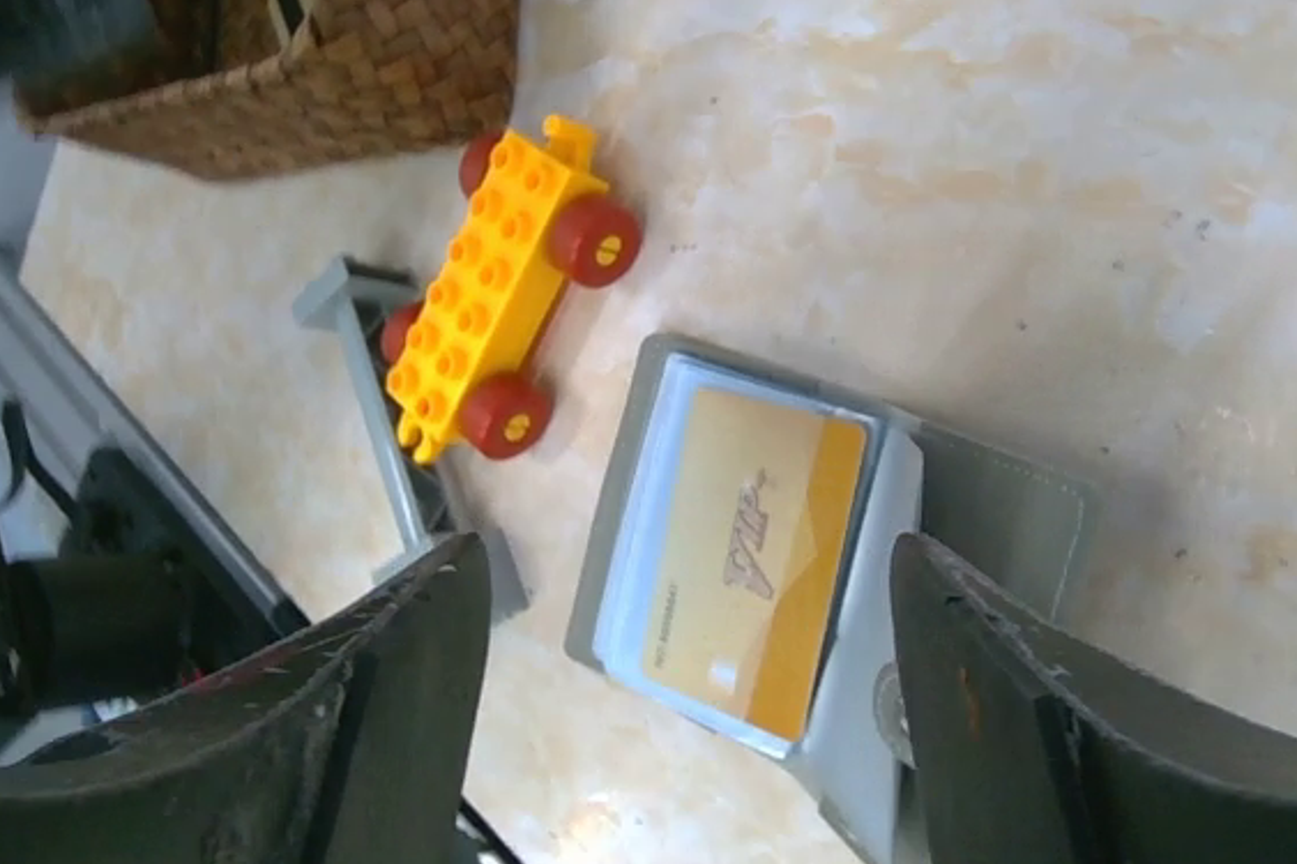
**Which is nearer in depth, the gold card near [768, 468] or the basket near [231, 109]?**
the gold card

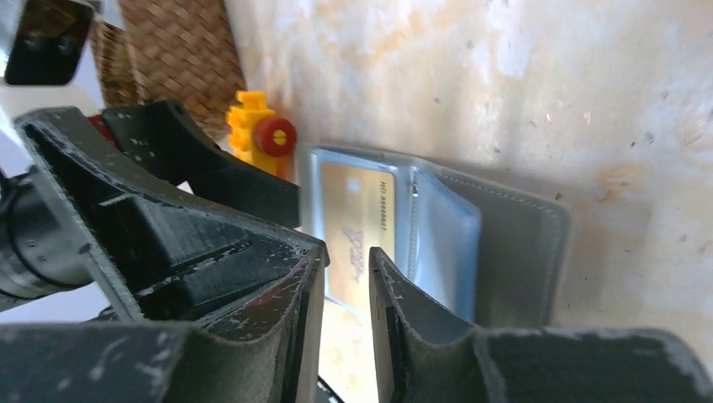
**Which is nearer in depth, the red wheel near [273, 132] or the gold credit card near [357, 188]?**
the gold credit card

